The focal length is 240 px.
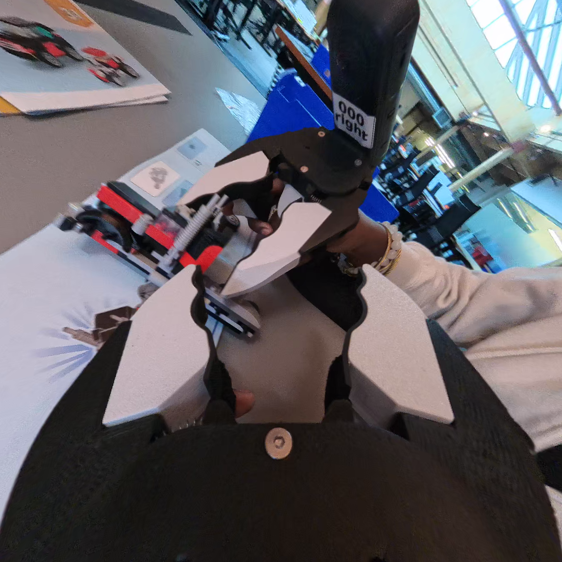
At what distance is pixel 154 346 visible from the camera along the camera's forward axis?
76 mm

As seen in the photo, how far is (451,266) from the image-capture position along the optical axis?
340 millimetres

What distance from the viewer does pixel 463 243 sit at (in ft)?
15.806

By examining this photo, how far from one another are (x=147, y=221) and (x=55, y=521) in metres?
0.126

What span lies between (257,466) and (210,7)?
4477 millimetres

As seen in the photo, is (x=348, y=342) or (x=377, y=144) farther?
(x=377, y=144)

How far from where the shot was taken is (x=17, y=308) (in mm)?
116

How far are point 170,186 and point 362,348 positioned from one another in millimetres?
229

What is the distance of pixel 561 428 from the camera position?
20.8 centimetres

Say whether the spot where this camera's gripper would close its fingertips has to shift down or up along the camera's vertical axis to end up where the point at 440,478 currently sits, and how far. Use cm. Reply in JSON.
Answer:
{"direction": "down", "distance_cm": 4.7}

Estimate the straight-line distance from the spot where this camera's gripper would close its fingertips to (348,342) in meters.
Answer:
0.076

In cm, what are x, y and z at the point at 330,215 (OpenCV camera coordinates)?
(3.5, -4.6, 16.5)

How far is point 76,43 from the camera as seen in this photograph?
24.2cm

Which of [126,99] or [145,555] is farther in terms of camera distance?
[126,99]

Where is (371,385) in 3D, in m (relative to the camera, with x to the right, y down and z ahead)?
(0.025, 0.029, 0.065)

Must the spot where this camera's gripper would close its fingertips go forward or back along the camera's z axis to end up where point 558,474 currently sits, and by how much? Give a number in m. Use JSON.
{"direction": "forward", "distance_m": 0.052}

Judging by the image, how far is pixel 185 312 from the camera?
0.090 metres

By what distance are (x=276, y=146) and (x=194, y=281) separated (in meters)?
0.139

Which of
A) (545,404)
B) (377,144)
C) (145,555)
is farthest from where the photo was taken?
(545,404)

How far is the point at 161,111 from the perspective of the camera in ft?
0.930

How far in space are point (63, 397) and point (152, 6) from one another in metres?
0.673

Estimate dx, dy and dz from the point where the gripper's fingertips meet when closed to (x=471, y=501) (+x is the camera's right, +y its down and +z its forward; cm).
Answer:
(3.5, 4.9, -10.2)

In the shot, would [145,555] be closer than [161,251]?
Yes

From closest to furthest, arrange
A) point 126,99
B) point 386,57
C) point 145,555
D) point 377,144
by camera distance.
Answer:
point 145,555, point 386,57, point 377,144, point 126,99

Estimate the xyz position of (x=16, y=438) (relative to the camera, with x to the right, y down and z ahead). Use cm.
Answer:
(-10.9, 6.5, 9.7)

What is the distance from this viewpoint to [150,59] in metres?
0.327

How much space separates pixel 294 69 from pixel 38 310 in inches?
21.43
